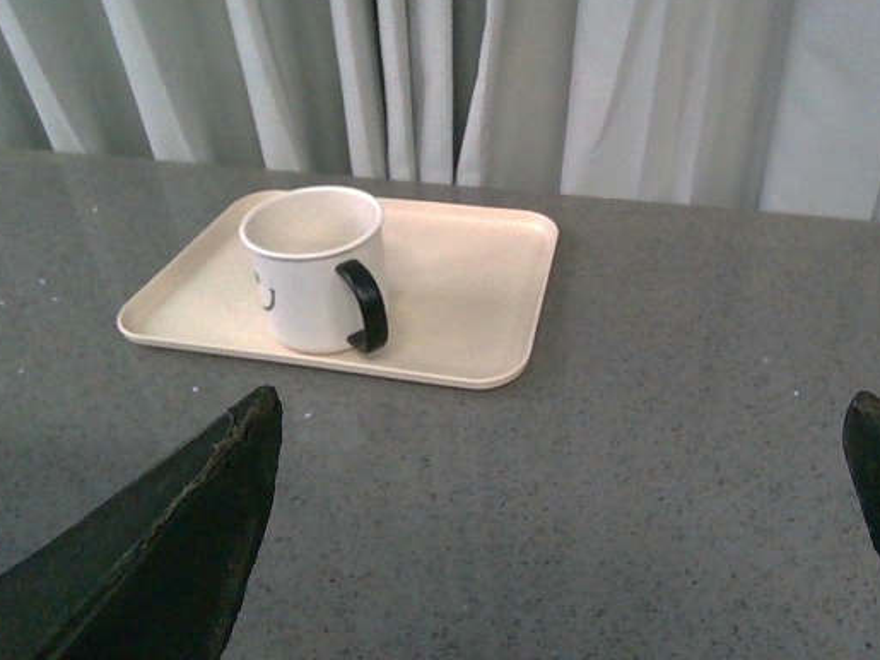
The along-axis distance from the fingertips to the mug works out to 0.29 metres.
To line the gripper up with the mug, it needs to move 0.13 metres left.
